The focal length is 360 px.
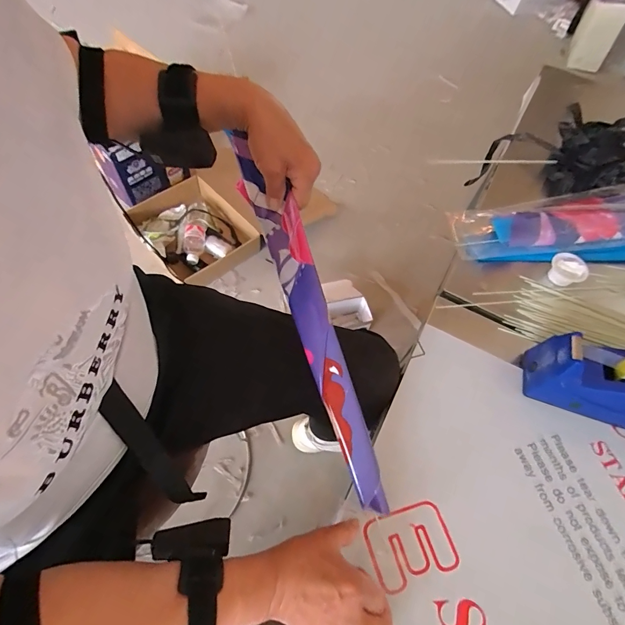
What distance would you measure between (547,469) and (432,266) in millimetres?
685

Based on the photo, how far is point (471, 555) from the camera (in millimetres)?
399

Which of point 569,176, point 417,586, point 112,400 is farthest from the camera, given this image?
point 569,176

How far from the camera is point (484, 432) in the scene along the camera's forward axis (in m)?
0.468

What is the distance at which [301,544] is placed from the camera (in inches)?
13.43

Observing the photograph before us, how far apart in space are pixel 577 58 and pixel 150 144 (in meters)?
2.323

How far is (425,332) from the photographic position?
1.741 ft

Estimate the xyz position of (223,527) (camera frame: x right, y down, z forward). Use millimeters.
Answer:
(-88, 212, 355)

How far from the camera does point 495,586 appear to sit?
386 mm

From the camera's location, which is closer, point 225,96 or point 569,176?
point 225,96

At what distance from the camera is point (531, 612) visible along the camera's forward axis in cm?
37.7

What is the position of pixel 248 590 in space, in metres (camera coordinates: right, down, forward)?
(-0.054, 0.230, 0.298)

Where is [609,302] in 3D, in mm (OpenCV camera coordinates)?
(466, -16, 574)

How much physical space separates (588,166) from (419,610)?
0.735 m

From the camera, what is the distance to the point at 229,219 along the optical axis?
45.23 inches

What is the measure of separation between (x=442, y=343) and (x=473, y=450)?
146 mm

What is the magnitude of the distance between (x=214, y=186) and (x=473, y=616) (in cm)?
113.7

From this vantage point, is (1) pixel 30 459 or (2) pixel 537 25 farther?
(2) pixel 537 25

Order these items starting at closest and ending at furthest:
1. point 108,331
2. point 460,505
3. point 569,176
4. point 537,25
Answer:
point 108,331 < point 460,505 < point 569,176 < point 537,25

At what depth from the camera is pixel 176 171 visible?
3.864ft

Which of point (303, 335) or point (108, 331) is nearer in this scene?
point (108, 331)

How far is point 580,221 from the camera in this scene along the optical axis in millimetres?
603

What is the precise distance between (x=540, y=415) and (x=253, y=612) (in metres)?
0.410
